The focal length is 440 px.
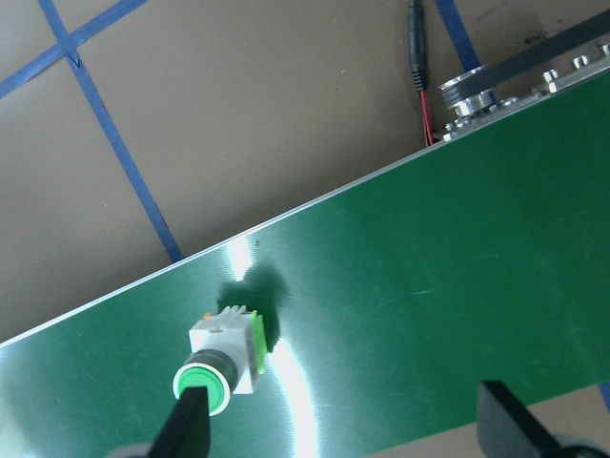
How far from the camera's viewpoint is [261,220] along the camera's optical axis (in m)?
0.318

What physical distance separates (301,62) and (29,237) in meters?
0.254

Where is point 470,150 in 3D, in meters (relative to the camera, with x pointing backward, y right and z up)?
(-0.221, 0.081, 0.039)

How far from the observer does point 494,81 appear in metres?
0.233

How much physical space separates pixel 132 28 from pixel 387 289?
24.7cm

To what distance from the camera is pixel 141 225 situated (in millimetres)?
334

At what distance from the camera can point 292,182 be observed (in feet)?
1.015

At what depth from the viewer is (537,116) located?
0.213m

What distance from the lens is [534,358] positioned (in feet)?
0.773

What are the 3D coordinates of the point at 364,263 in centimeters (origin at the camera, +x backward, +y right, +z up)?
(-24.2, 3.1, -1.9)

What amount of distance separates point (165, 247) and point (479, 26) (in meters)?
0.263

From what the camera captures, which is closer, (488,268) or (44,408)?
(488,268)

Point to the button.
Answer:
[221, 358]

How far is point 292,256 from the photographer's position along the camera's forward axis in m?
0.247

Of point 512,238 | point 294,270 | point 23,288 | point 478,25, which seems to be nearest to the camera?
point 512,238

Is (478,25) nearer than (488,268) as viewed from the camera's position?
No

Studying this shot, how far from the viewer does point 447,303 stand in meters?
0.238

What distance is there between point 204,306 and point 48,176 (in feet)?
0.589
